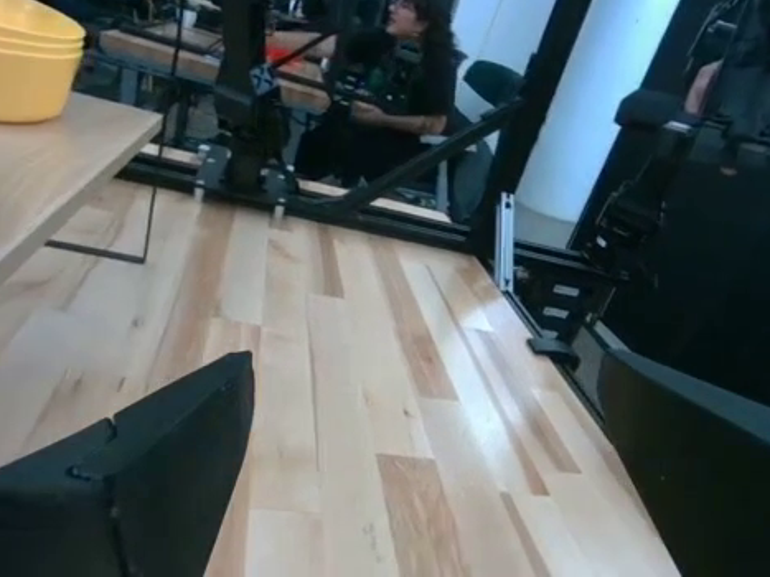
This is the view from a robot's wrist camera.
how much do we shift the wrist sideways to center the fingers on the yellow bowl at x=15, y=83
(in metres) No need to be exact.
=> From here, 0.23 m to the left.
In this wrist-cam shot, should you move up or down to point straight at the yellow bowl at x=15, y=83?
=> Head up to aim at the yellow bowl at x=15, y=83.
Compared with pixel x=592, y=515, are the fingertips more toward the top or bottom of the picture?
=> The fingertips are closer to the top edge than pixel x=592, y=515.
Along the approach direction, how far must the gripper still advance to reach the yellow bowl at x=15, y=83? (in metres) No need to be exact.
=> It's 0.24 m.
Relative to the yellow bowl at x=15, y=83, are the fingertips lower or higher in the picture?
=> The fingertips are lower in the picture.
